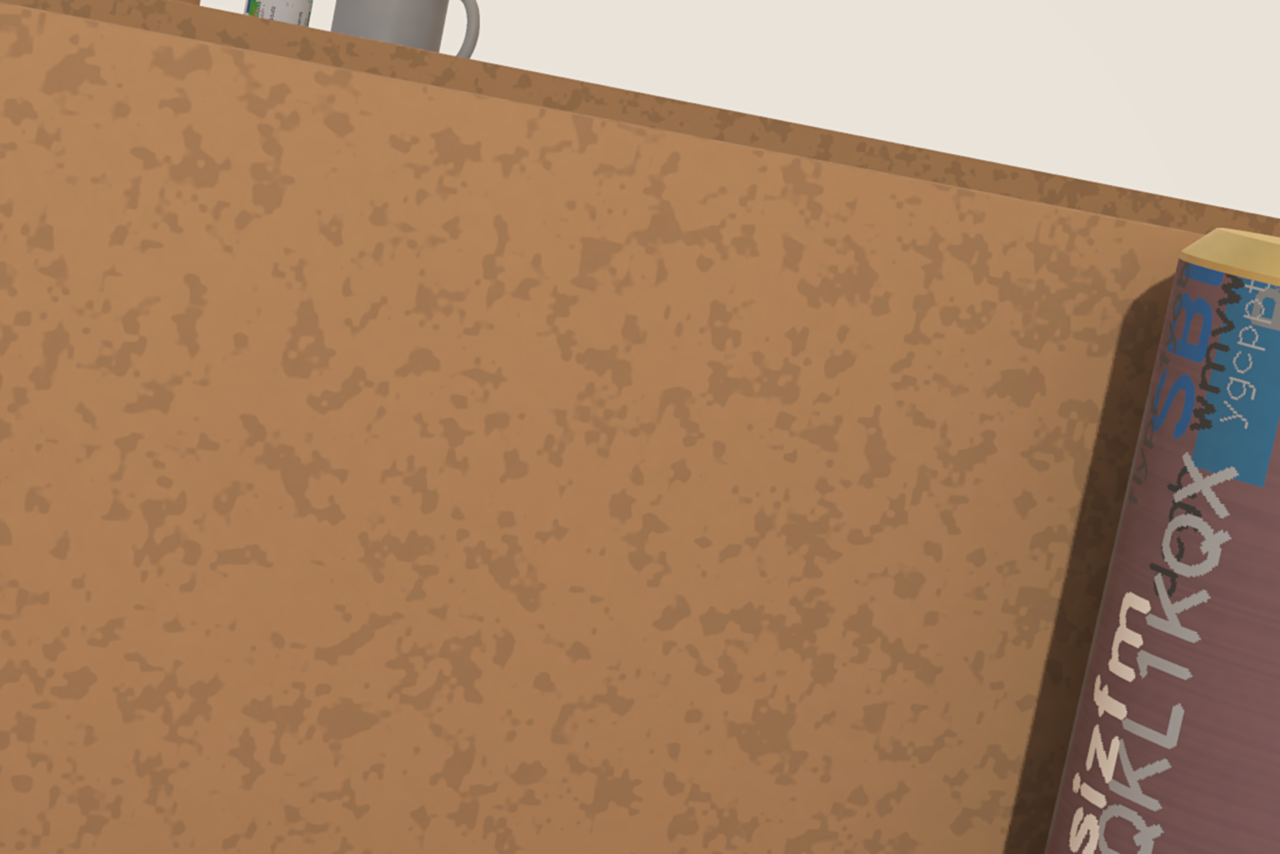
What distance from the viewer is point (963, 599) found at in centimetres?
41.9

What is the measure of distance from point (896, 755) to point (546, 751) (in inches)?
2.06

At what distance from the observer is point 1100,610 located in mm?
402

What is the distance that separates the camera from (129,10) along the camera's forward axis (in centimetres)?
61.5

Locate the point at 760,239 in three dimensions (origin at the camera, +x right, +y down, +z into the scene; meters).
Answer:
(0.016, -0.025, 0.399)

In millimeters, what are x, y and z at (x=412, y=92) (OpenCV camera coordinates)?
(-30, -43, 381)

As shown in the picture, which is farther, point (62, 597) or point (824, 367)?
point (824, 367)

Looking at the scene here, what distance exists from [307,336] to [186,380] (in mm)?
17

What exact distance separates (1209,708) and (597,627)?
0.084 metres

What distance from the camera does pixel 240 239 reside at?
377 millimetres

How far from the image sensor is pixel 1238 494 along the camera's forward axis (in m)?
0.373

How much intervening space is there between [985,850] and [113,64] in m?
0.169

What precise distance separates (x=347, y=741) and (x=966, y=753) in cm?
9.1

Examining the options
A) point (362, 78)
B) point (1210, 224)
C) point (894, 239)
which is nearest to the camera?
point (362, 78)

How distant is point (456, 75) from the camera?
63.9cm

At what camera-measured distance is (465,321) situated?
389 mm

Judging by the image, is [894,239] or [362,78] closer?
[362,78]

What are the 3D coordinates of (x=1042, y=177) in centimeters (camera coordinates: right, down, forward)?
(9.4, -5.8, 68.6)

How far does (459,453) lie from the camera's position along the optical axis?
1.285ft

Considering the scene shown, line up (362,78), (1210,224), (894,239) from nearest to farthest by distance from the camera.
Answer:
(362,78) → (894,239) → (1210,224)

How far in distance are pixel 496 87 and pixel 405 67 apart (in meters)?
0.021

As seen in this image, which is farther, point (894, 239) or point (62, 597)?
point (894, 239)

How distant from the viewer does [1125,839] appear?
38.3 centimetres
